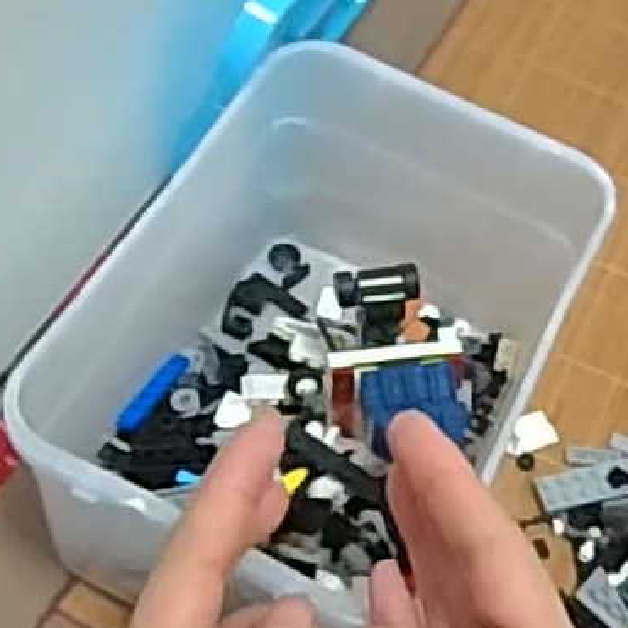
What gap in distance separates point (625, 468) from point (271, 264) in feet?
0.610

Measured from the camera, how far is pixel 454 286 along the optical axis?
557 mm

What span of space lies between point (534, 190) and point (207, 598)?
0.801 ft

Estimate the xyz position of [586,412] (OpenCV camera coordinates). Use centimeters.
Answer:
(12.3, 4.4, 53.8)

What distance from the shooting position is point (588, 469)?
0.516 m

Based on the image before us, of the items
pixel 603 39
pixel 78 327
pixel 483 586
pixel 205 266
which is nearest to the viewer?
pixel 483 586

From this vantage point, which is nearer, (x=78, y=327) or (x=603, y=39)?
(x=78, y=327)

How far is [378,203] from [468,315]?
0.221ft

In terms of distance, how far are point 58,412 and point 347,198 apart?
18.6cm

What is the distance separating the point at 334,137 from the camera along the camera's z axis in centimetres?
51.6

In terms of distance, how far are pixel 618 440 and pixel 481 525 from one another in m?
0.242

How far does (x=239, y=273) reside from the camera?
1.824ft

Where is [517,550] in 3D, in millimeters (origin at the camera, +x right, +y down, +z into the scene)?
(51, 59, 301)

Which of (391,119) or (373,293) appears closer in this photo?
(373,293)

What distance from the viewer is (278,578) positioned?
358 mm

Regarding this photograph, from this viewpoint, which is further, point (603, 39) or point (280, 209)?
point (603, 39)

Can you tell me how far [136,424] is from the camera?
19.10 inches

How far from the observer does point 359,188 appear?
0.544 metres

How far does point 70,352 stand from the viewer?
1.372 ft

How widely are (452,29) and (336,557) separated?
36.9 centimetres

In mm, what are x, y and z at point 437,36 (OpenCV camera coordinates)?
(69, -156, 668)

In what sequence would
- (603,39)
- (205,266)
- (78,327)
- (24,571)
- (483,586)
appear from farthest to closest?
(603,39) > (205,266) > (24,571) > (78,327) > (483,586)

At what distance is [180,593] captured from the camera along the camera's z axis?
0.302m
